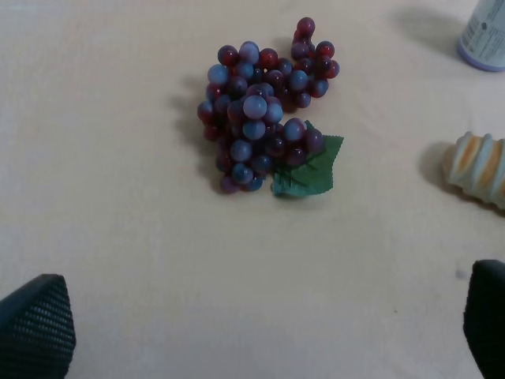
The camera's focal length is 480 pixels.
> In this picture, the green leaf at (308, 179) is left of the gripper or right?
Right
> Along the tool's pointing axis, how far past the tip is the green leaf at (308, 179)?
Approximately 28.4 cm
